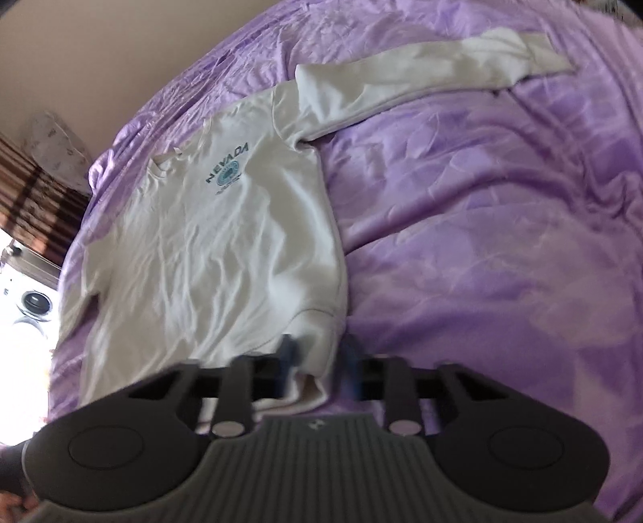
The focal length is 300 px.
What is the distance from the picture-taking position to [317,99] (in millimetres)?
395

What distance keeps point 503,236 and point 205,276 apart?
0.314 metres

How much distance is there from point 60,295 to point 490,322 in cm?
89.6

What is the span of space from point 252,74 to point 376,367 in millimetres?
710

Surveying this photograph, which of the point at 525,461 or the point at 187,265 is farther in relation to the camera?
the point at 187,265

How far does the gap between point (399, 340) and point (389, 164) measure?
0.680 ft

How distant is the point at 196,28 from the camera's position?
124.7 centimetres

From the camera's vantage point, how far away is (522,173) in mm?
190

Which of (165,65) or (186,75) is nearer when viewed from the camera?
(186,75)

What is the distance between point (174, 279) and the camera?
391 millimetres

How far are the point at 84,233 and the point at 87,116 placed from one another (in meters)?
1.546

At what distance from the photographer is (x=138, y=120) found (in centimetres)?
89.7

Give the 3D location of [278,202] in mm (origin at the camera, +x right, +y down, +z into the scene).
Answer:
(-44, -79, 337)

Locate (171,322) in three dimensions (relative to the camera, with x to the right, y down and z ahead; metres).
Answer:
(-0.189, 0.066, 0.354)

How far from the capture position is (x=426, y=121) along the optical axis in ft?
0.890

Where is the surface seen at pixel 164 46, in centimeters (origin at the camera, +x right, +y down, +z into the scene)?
(-93.4, -137.0, 127.2)

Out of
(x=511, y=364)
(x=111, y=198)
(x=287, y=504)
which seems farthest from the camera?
(x=111, y=198)

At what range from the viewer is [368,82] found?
1.206ft

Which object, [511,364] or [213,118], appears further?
[213,118]

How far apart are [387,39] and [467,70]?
18.4 centimetres

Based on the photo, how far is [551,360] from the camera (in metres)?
0.097

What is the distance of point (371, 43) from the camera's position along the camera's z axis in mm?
402

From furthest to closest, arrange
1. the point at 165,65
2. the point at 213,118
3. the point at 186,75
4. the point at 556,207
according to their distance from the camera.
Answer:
the point at 165,65
the point at 186,75
the point at 213,118
the point at 556,207
